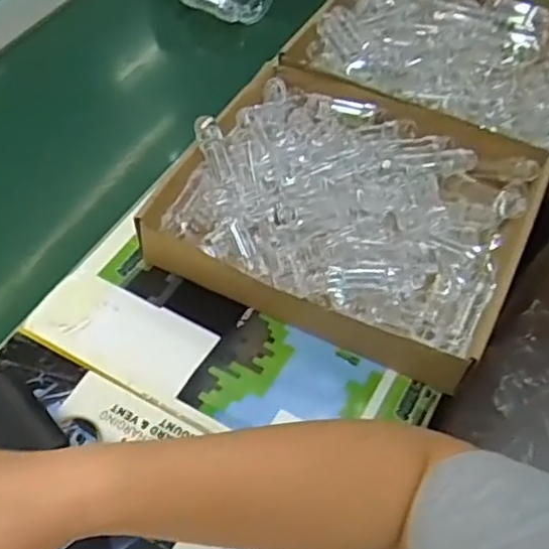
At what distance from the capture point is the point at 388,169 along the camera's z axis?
26.65 inches

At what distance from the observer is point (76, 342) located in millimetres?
538

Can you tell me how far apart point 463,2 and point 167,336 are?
589 millimetres

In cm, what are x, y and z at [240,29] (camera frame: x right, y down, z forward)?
(-5.0, -32.8, 90.6)

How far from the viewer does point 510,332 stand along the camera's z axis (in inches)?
36.46

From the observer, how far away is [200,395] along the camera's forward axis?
51.3 cm

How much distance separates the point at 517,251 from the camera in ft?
1.846

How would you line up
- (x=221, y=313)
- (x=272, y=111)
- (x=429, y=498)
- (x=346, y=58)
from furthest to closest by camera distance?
(x=346, y=58) > (x=272, y=111) > (x=221, y=313) > (x=429, y=498)

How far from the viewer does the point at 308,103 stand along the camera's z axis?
706 mm

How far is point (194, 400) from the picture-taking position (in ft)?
1.675

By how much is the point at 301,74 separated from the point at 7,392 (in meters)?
0.452

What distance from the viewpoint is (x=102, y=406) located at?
0.502 m

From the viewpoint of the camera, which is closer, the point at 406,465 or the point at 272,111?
the point at 406,465

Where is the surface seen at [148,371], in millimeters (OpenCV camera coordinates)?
(-105, 81, 526)

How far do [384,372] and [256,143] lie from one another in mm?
242

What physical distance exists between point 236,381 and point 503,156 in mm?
361

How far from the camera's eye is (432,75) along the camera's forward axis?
0.743 meters

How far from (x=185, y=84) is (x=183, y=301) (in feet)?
1.566

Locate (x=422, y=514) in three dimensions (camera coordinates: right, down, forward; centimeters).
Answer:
(7.9, 12.9, 34.5)

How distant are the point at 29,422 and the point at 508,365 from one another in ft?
2.154

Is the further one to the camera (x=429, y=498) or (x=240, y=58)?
(x=240, y=58)

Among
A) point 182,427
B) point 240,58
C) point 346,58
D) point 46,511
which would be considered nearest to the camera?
point 46,511

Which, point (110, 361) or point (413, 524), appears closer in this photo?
point (413, 524)
